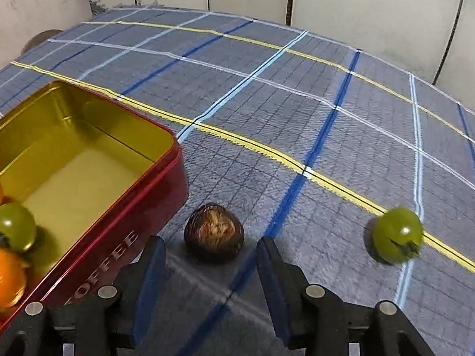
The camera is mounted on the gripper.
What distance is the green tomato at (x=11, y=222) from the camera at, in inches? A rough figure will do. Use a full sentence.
The green tomato at (x=11, y=222) has a depth from the camera of 5 in.
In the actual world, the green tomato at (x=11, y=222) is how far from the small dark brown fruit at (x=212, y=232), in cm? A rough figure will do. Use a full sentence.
Between the green tomato at (x=11, y=222) and the small dark brown fruit at (x=212, y=232), the distance is 13 cm.
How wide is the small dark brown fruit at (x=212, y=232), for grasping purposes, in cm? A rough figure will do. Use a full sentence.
In reality, the small dark brown fruit at (x=212, y=232) is 3 cm wide.
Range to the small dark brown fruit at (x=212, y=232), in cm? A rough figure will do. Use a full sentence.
The small dark brown fruit at (x=212, y=232) appears at a camera distance of 14 cm.
